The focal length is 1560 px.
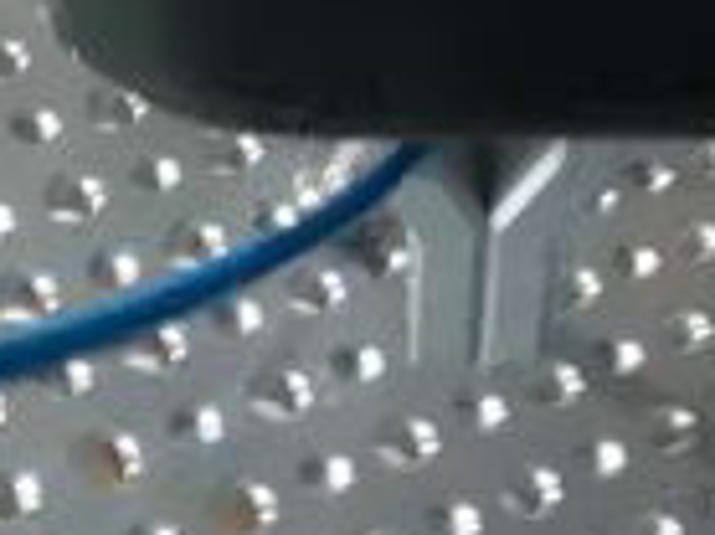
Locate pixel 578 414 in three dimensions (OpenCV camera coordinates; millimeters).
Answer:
(34, 23, 244)

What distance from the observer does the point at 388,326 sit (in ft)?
0.797

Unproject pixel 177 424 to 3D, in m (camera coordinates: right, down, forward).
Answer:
(-0.026, 0.023, 0.226)

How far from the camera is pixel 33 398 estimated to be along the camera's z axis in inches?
8.67

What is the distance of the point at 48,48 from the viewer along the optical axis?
10.02 inches

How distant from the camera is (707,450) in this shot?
24.7 cm

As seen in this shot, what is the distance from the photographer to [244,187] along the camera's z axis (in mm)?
250

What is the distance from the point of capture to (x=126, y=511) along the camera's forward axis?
0.215 meters

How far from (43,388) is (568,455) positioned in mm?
79

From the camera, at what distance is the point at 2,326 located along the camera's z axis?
0.738 ft

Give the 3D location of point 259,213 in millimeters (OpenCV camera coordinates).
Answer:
(-16, -9, 249)

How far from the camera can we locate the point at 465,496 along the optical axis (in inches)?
9.07

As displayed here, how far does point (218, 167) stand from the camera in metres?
0.253
